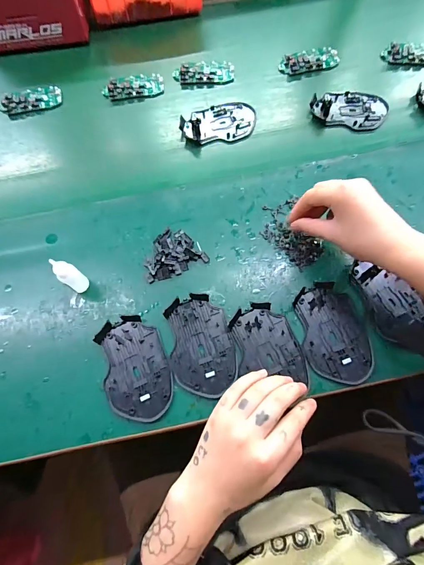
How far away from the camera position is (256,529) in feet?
1.112

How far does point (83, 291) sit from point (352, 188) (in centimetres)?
32.6

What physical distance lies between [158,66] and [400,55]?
0.395 metres

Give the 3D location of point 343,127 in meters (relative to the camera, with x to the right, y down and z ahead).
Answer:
(0.199, -0.234, 0.474)

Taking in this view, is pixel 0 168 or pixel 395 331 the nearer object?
pixel 395 331

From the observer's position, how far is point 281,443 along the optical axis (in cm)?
27.2

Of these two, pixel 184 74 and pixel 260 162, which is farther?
pixel 184 74

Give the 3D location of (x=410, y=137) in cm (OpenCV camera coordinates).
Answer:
(28.8, -21.1, 45.6)

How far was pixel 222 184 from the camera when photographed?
0.438 m

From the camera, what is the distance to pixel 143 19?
0.566 metres

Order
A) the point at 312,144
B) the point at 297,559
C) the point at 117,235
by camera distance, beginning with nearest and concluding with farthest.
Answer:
1. the point at 297,559
2. the point at 117,235
3. the point at 312,144

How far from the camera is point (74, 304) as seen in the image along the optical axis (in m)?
0.386

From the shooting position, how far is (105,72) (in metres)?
0.532

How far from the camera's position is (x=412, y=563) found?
0.832ft

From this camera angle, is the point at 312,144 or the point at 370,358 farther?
the point at 312,144

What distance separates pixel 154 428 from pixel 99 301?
161 mm

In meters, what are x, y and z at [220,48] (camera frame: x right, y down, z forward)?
(0.015, -0.406, 0.544)

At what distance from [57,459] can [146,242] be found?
1033 millimetres

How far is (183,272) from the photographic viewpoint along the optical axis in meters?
0.395

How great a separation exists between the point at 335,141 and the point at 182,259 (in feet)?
0.963

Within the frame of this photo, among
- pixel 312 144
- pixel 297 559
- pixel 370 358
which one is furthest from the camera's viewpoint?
pixel 312 144

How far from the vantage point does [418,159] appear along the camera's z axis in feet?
1.442

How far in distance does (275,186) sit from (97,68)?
0.380 m
